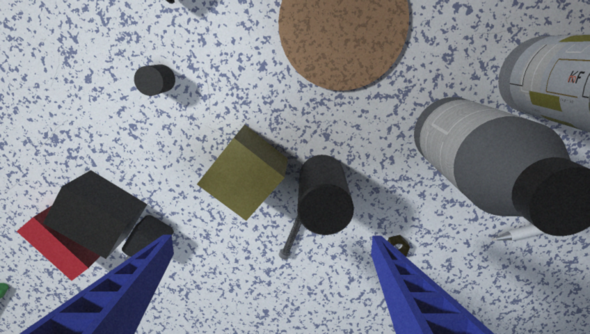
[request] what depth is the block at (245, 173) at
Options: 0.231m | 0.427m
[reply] 0.231m
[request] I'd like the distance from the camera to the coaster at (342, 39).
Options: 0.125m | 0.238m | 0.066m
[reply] 0.238m
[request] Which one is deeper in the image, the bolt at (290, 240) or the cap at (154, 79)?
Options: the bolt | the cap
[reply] the bolt
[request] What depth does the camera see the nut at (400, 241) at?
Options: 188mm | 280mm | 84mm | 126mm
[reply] 280mm
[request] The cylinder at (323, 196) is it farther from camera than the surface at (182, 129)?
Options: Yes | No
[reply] No
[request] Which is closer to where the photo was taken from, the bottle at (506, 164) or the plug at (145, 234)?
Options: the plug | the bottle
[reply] the bottle
